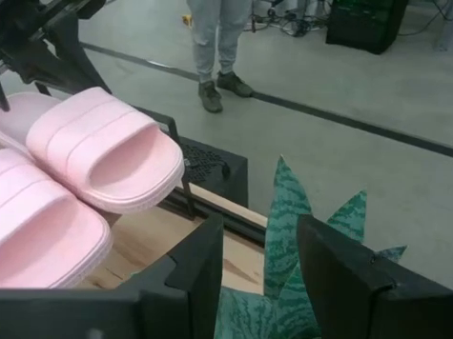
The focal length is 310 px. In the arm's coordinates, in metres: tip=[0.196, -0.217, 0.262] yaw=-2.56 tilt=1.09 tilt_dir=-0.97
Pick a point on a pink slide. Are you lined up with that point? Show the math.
Pink slide: pixel (101, 147)
Spot straight below the gripper: (252, 319)
Gap right in the image ≈ -0.121 m
Gap up in the image ≈ 0.129 m
Image right, in the arm's axes = (cos(yaw), sin(yaw)) = (cos(-2.56), sin(-2.56)) = (-0.836, -0.549)
Image up, in the arm's axes = (-sin(yaw), cos(yaw)) = (0.549, -0.836)
Move = gap right × image right + gap up × image up = -0.121 × (-0.836, -0.549) + 0.129 × (0.549, -0.836) = (0.172, -0.041) m
New position = tip + move = (0.196, -0.217) + (0.172, -0.041) = (0.368, -0.258) m
Distance to move = √(0.172² + (-0.041)²) = 0.177 m
Lined up (within 0.02 m)? 0.177 ≥ 0.02, so no
